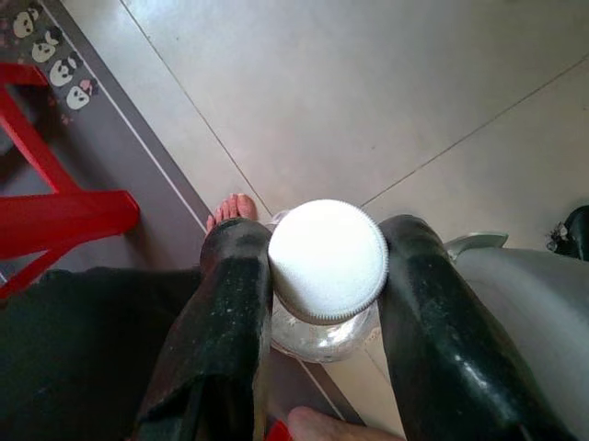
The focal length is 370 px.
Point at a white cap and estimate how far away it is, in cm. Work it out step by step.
Location: (328, 253)
Edge pixels: (328, 199), (328, 323)
Span in pixels = 323 − 199 = 124 px
Physical span ≈ 2.8 cm
Distance = focal length × physical span / span in pixels = 370 × 2.8 / 124 = 8.4 cm
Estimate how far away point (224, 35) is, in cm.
62.3
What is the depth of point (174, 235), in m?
0.690
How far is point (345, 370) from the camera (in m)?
0.691
